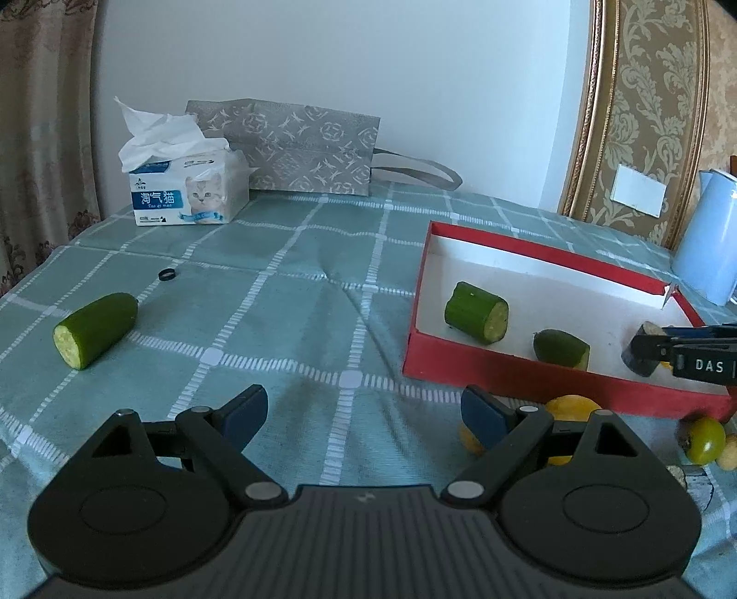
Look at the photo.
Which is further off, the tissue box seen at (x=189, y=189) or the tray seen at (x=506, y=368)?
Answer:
tissue box
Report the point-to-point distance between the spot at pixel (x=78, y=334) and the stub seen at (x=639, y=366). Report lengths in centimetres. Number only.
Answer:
40.9
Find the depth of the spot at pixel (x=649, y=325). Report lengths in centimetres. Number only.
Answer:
21.5
